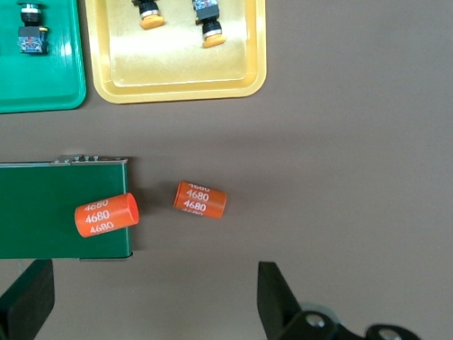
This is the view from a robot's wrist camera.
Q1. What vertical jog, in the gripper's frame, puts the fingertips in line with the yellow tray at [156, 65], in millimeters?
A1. 138 up

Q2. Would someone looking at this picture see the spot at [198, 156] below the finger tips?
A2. no

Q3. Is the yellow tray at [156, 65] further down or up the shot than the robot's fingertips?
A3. up

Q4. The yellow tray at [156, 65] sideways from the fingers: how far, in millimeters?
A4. 25 to the left

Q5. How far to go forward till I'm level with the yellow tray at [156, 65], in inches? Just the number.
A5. 16.1

